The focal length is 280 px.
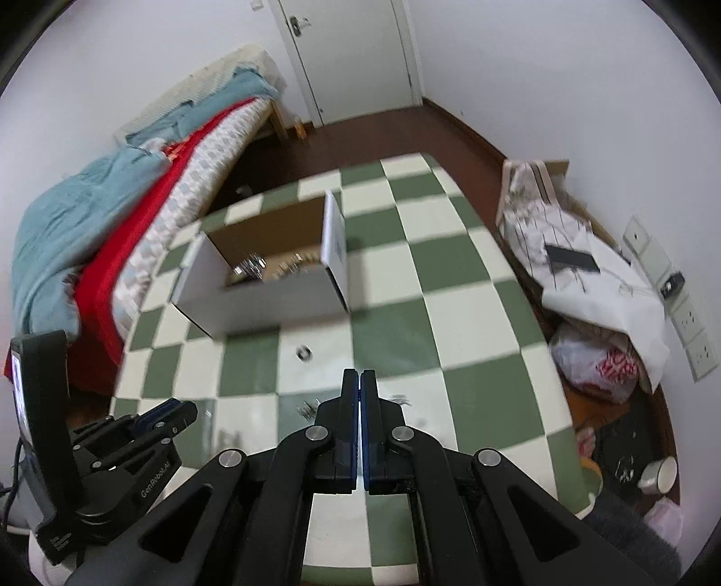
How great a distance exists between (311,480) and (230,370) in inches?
9.24

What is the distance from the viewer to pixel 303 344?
0.263 m

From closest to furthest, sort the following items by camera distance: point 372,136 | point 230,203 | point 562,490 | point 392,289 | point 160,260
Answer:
1. point 562,490
2. point 392,289
3. point 160,260
4. point 230,203
5. point 372,136

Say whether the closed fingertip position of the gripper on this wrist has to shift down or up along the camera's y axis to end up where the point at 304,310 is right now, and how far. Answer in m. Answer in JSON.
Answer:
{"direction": "up", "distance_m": 0.033}

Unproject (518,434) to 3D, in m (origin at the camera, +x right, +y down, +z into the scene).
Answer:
(0.123, 0.099, 0.172)

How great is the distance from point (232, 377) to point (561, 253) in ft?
2.232

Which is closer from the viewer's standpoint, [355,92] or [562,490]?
[562,490]

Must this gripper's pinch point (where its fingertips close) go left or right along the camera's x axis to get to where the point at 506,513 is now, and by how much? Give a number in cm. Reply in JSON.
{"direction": "right", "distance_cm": 3.2}

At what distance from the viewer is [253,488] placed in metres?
0.061

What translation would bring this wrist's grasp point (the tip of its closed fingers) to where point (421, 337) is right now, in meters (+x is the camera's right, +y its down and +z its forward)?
(0.054, -0.009, 0.111)

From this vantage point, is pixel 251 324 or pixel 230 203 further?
pixel 230 203

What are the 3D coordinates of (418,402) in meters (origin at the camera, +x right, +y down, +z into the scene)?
(0.048, 0.076, 0.208)

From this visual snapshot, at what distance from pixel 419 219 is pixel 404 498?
30.0 cm

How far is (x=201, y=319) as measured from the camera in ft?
0.871

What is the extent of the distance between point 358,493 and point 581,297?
20.89 inches

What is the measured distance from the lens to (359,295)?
0.923 feet

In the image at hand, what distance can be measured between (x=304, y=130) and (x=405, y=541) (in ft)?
7.523

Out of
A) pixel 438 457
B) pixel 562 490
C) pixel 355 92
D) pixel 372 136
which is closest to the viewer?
pixel 438 457

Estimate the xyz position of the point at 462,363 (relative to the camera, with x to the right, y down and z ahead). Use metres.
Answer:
(0.086, 0.048, 0.218)

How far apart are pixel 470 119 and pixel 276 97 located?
1267 millimetres

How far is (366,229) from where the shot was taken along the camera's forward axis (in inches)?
13.32

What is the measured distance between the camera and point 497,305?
0.240 metres

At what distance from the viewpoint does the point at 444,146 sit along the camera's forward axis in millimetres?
1296

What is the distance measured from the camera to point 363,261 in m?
0.308

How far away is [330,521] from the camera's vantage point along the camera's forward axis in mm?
165

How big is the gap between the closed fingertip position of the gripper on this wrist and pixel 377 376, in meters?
0.103

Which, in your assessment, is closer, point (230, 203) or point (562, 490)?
point (562, 490)
